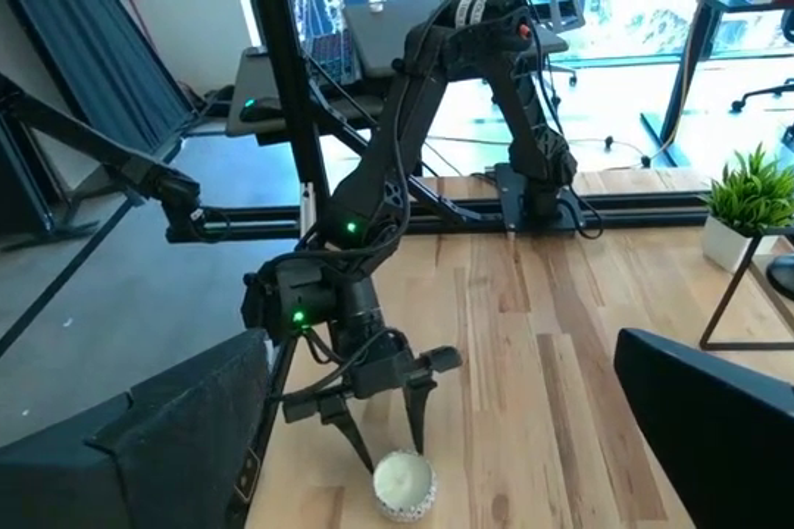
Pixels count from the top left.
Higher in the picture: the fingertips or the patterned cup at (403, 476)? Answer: the fingertips
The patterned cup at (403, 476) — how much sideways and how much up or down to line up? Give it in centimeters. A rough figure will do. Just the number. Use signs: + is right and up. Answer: -1, -30
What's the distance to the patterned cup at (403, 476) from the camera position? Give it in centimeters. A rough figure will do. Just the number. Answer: 47
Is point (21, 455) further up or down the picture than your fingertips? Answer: down
